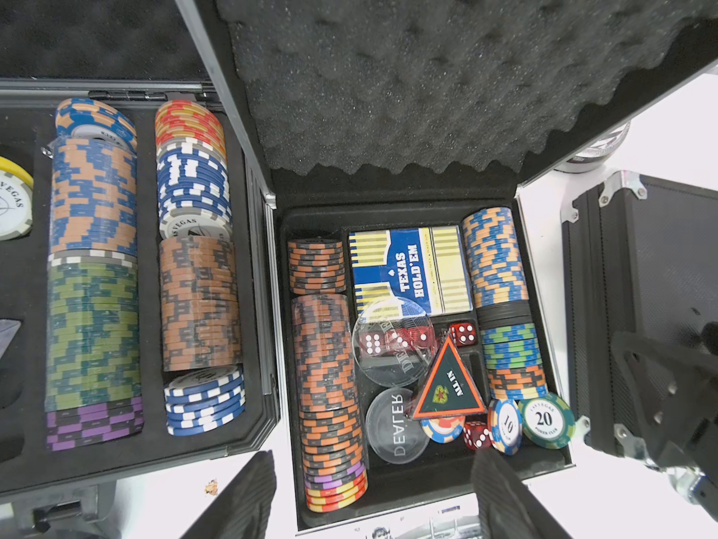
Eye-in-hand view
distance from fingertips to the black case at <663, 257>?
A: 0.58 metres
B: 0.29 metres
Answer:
B
